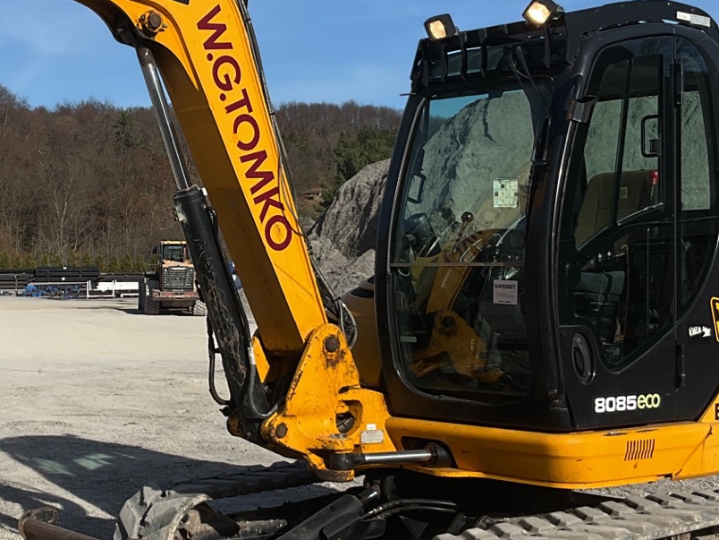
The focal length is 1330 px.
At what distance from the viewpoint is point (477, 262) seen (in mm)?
6176

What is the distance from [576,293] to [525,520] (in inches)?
39.6

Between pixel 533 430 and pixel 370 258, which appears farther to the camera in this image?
pixel 370 258

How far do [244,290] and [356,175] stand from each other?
143ft

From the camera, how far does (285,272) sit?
6241 mm

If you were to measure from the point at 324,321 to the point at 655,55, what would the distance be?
6.41 feet

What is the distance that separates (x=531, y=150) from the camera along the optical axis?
6053 millimetres

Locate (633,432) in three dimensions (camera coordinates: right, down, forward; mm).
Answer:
(1200, 716, 6130)

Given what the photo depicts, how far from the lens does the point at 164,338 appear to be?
2603 cm

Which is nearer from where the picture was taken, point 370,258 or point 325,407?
point 325,407

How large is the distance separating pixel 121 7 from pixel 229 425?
2.02 m

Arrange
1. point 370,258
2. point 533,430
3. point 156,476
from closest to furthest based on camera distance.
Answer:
point 533,430 → point 156,476 → point 370,258

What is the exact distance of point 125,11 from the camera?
578 cm

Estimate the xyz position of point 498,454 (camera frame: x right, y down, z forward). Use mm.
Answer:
(611, 823, 6100)

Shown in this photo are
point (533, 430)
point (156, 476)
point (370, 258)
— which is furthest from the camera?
point (370, 258)

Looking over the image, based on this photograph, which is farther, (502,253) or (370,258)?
(370,258)

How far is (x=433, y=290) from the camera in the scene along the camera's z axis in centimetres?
645

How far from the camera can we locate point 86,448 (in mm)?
11453

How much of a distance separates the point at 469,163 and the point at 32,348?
1700cm

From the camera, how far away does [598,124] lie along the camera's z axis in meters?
6.11

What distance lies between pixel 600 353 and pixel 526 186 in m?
0.80

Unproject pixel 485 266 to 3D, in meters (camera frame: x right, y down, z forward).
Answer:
(0.56, -0.02, 6.13)

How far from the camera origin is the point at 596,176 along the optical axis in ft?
19.9
